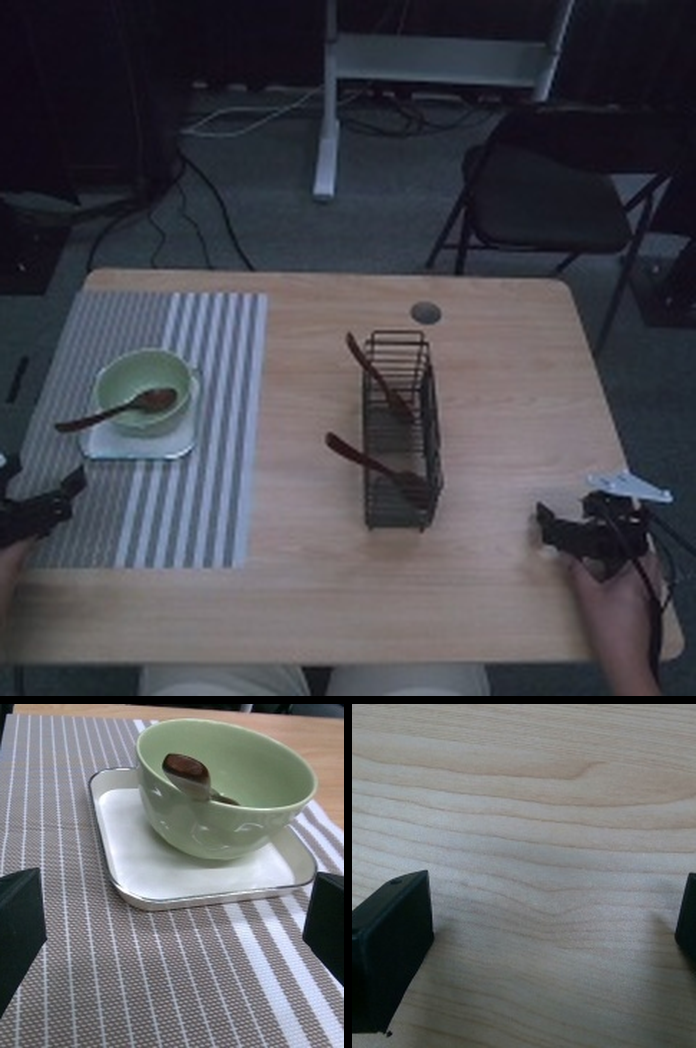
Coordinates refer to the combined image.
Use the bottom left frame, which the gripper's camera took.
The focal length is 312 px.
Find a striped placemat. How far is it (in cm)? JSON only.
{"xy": [79, 968], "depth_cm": 16.7}
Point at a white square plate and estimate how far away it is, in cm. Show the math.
Pixel: (158, 861)
Endpoints: (102, 839), (297, 887)
Size in pixels = sqrt((297 - 102)**2 + (887 - 839)**2) = 201 px
True size ~ 13.9 cm
Distance = focal length * true size / size in pixels = 312 * 13.9 / 201 = 21.6 cm
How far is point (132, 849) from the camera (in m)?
0.232
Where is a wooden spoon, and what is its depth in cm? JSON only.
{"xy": [186, 772], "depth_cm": 16.8}
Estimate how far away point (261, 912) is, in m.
0.209
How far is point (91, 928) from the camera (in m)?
0.185
